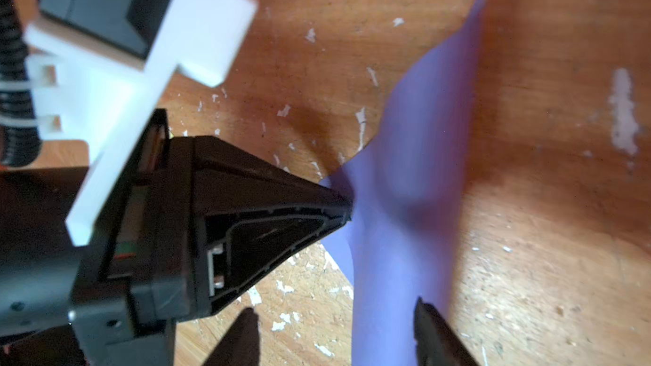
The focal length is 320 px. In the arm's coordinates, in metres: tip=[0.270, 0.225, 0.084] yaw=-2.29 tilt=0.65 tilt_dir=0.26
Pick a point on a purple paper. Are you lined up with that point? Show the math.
Purple paper: pixel (420, 209)
Spot straight below the gripper: (406, 251)
Gap right in the picture ≈ 0.005 m
Gap up in the picture ≈ 0.018 m
Picture right, in the arm's axes = (cos(yaw), sin(yaw)) = (cos(-2.29), sin(-2.29)) = (-0.659, -0.752)
Picture up, in the arm's axes = (-sin(yaw), cos(yaw)) = (0.752, -0.659)
Move = gap right × picture right + gap up × picture up = 0.005 × (-0.659, -0.752) + 0.018 × (0.752, -0.659) = (0.010, -0.016) m
Goal = tip + move = (0.270, 0.225) + (0.010, -0.016) = (0.280, 0.209) m
Length of the move = √(0.010² + (-0.016)²) = 0.019 m
Lined up (within 0.02 m)? 0.019 < 0.02, so yes
